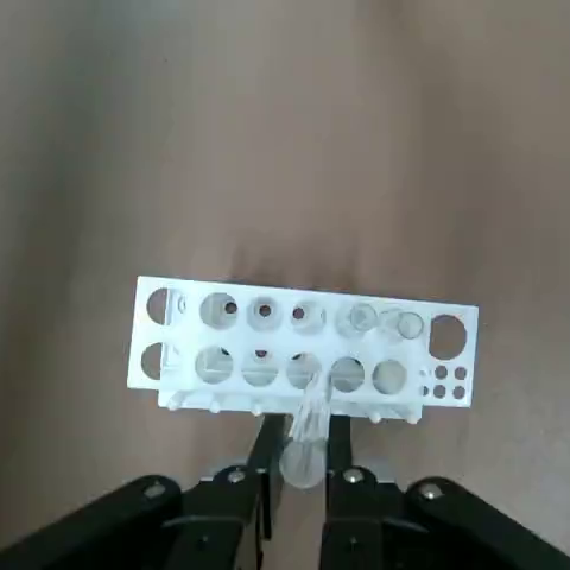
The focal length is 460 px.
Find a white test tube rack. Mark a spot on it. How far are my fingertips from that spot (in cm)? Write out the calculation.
Where the fingertips would meet: pixel (309, 441), depth ≈ 15.6 cm
White test tube rack: pixel (284, 337), depth ≈ 29.4 cm
Forward = object depth - fingertip depth = 29.4 - 15.6 = 13.8 cm
Right of the fingertips ≈ -2.3 cm
Down from the fingertips ≈ -2.1 cm
Distance = √(forward² + right² + down²) = √(13.8² + (-2.3)² + (-2.1)²) = 14.1 cm
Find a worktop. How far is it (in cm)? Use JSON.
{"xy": [520, 144], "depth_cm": 41.8}
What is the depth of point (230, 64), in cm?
38.3
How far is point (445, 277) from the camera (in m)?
0.404
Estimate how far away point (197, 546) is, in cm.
7.8
